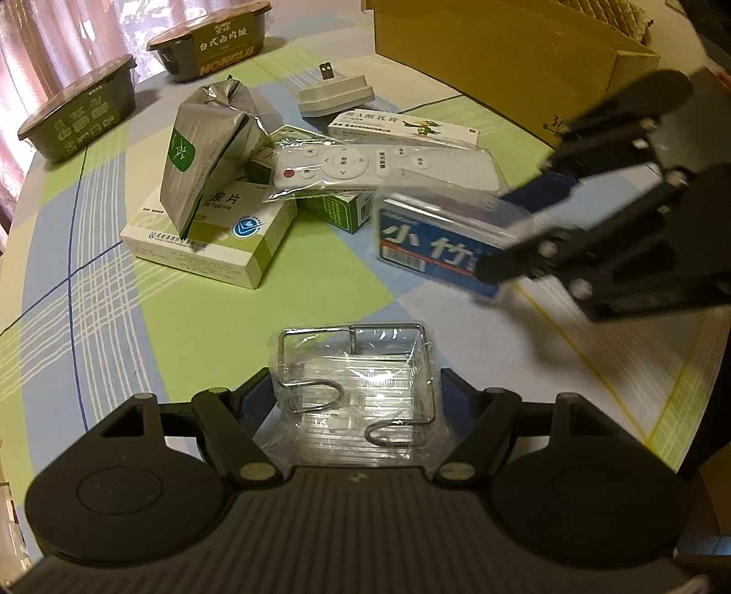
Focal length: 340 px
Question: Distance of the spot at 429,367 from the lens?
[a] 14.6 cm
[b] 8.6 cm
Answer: [a] 14.6 cm

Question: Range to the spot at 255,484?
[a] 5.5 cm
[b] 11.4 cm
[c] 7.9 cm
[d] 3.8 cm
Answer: [a] 5.5 cm

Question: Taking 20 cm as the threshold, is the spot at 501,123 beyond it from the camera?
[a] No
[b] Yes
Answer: [b] Yes

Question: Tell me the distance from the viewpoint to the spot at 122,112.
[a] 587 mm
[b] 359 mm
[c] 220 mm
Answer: [b] 359 mm

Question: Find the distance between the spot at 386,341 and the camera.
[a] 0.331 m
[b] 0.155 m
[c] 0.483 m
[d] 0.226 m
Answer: [b] 0.155 m

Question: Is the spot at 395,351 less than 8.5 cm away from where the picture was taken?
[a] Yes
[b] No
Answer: [b] No

